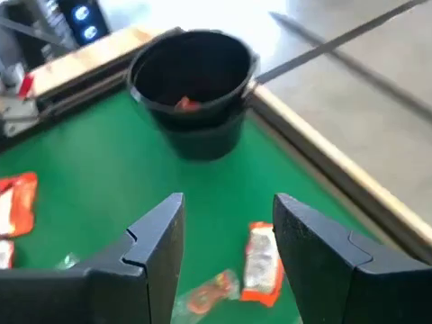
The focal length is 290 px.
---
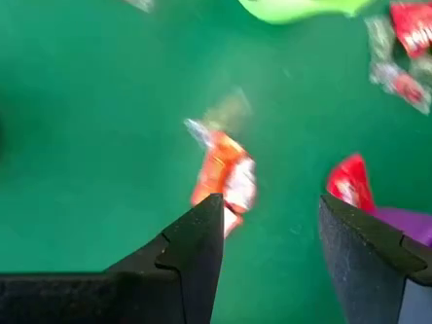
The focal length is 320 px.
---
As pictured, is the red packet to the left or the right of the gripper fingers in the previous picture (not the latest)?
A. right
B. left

B. left

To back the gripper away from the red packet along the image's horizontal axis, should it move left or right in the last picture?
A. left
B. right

A. left

